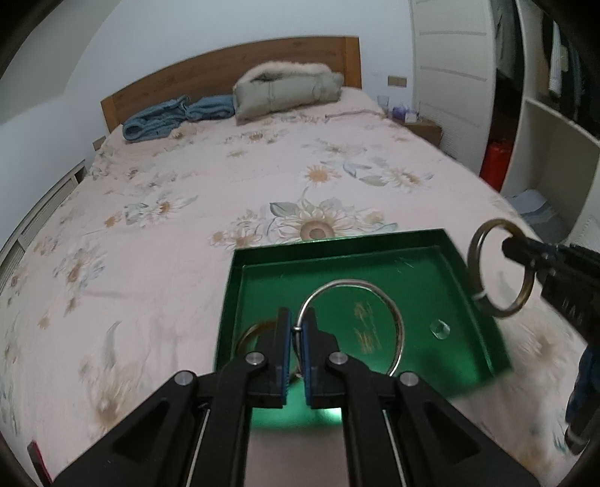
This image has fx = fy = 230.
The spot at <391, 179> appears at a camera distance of 18.1in.
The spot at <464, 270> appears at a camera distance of 9.4in.
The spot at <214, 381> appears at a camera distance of 2.5in.
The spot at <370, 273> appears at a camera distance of 11.3in.
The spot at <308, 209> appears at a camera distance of 15.5in.
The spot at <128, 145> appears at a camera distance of 37.6in.
